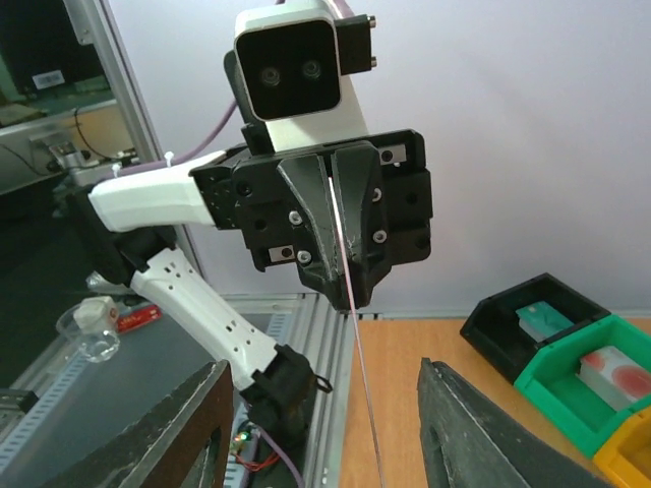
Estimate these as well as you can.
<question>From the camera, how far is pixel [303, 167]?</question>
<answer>180 mm.</answer>
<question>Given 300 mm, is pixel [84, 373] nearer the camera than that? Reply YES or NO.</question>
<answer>NO.</answer>
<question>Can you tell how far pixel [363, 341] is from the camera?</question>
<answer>718 mm.</answer>
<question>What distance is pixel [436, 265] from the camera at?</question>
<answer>760 mm.</answer>
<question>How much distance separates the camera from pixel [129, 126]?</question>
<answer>668 mm.</answer>
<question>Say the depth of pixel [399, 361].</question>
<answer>668 mm.</answer>
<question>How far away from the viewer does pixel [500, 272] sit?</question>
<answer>748 mm.</answer>
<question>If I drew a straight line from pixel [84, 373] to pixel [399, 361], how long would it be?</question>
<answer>572 mm.</answer>
